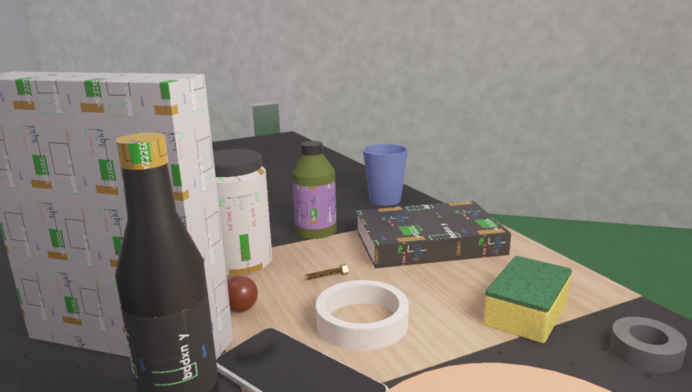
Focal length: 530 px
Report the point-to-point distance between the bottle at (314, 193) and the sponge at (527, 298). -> 32.5 cm
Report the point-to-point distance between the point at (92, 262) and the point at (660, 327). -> 52.7 cm
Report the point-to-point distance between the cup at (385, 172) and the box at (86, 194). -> 48.8 cm
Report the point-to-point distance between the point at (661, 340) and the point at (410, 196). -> 47.6 cm
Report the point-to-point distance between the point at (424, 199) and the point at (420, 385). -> 49.0 cm
